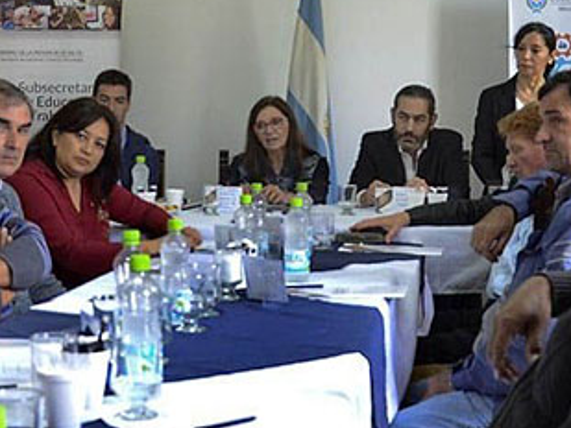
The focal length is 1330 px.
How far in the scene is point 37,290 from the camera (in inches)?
151

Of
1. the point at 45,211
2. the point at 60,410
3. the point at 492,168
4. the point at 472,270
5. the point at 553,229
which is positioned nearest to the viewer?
the point at 60,410

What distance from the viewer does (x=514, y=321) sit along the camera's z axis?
2330mm

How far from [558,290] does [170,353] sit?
71cm

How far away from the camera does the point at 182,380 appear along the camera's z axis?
87.2 inches

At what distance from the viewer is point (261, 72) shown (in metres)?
8.44

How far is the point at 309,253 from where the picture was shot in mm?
3943

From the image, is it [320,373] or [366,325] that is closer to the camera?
[320,373]

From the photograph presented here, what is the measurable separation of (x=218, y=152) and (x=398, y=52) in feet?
4.19

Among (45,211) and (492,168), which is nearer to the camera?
(45,211)

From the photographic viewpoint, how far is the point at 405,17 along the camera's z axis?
828 centimetres

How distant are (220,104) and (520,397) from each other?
265 inches

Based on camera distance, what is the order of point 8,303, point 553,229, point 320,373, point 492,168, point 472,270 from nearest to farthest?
1. point 320,373
2. point 553,229
3. point 8,303
4. point 472,270
5. point 492,168

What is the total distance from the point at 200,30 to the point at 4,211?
4.78 m

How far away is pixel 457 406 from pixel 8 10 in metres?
5.56

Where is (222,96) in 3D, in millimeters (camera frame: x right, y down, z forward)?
(-400, -746, 8468)

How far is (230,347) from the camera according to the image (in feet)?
8.39

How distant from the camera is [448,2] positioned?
825 cm

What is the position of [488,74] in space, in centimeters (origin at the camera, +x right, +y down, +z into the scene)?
(124, -85, 823)

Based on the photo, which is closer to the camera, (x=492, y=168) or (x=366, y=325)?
(x=366, y=325)

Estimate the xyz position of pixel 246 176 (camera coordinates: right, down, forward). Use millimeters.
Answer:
(-193, -187, 6595)

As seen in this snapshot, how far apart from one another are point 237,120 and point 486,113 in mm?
1804

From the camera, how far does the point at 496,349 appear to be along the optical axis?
232 centimetres
